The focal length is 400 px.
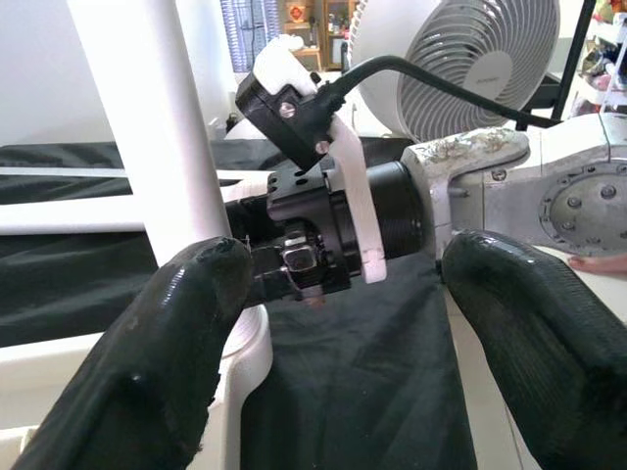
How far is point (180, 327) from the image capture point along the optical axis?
0.07 meters

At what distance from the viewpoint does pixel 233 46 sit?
3.977 ft

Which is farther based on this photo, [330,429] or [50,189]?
[50,189]

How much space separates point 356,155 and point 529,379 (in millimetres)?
115

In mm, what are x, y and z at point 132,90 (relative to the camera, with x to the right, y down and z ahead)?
(-80, -60, 166)

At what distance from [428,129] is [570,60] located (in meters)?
0.40

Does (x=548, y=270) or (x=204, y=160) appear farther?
(x=204, y=160)

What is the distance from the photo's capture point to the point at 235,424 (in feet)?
0.71

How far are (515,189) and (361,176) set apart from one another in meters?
0.07

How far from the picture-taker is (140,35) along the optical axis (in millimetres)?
158

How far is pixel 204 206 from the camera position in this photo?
0.620 ft

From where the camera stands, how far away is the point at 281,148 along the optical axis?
0.17 m

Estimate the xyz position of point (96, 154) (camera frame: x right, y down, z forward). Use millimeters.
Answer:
(-343, -119, 599)

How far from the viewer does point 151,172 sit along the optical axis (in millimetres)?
183

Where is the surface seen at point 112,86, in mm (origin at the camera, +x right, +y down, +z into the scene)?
(-89, -62, 167)

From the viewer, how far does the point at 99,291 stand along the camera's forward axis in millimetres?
339

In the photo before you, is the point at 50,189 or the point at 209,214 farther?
the point at 50,189

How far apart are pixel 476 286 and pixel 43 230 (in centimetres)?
45.6

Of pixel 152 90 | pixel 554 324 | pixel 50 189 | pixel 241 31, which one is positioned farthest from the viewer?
pixel 241 31

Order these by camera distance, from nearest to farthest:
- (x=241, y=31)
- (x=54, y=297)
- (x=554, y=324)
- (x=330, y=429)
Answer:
(x=554, y=324) → (x=330, y=429) → (x=54, y=297) → (x=241, y=31)

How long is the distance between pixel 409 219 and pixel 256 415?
152 millimetres

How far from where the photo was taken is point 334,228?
0.585 ft

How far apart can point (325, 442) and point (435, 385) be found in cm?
7.8
